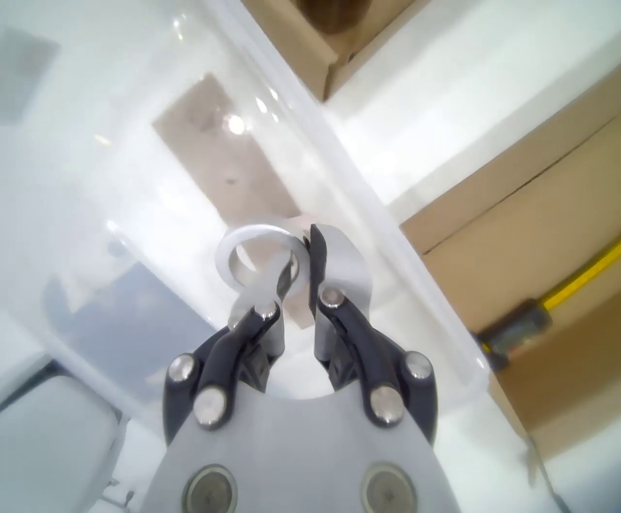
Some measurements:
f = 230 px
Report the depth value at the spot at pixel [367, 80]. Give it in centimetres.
around 15.5 cm

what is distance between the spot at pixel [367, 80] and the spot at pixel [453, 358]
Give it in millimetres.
around 269 mm

